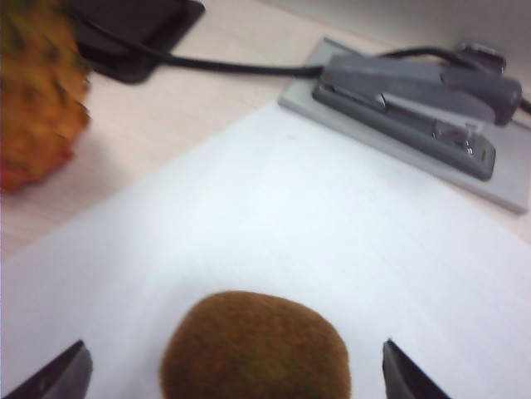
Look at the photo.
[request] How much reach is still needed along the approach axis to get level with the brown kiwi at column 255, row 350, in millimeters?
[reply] Approx. 18 mm
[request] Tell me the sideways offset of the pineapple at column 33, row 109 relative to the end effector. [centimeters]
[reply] Left by 9.2 cm
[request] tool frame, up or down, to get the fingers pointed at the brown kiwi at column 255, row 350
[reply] Down
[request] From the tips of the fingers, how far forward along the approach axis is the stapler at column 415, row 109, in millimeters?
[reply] Approx. 187 mm
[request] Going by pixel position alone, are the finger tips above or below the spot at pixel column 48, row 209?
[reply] Below
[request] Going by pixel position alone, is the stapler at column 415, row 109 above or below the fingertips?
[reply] Above
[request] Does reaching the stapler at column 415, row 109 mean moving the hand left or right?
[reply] Right
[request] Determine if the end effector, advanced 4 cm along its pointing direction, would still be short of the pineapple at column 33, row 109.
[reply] Yes
